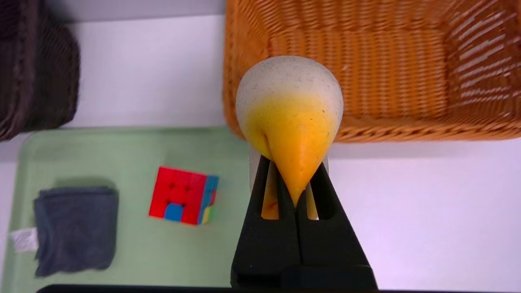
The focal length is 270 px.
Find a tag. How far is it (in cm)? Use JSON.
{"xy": [24, 236], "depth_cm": 31.0}
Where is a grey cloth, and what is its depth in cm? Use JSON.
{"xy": [75, 210], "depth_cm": 30.4}
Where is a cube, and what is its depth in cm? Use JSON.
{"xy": [183, 196], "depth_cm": 28.2}
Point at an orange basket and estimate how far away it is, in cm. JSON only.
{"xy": [420, 56], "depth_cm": 32.8}
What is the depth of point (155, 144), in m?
0.352
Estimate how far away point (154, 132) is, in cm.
35.4
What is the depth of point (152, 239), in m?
0.332
